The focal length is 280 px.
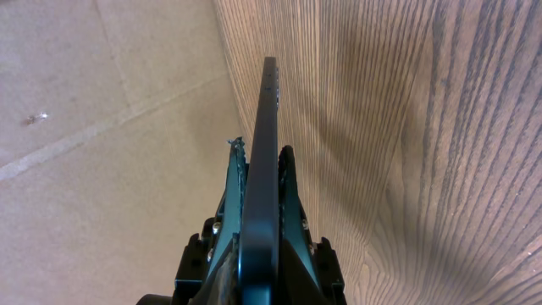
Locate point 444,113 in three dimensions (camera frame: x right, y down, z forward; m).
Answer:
(0.137, -0.029, 0.213)

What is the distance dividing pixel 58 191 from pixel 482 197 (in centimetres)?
42.5

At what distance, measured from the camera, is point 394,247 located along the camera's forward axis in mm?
355

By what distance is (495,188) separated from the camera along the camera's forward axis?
21.7cm

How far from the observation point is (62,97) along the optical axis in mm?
274

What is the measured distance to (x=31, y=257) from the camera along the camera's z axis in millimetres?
319

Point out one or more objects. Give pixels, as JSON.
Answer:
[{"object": "phone", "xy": [263, 127]}]

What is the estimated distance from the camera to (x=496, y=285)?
10.65 inches

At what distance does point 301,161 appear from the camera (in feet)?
1.311

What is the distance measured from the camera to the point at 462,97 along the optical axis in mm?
197

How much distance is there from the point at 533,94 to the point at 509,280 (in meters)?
0.189

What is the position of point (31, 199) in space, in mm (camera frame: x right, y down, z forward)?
(-255, 52, 293)

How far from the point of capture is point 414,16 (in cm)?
19.0

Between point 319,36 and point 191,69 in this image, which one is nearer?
point 319,36

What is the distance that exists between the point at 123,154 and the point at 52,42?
0.465 feet

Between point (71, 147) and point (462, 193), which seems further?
point (71, 147)

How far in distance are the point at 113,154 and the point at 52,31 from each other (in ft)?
0.472

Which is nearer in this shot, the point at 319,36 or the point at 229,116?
the point at 319,36
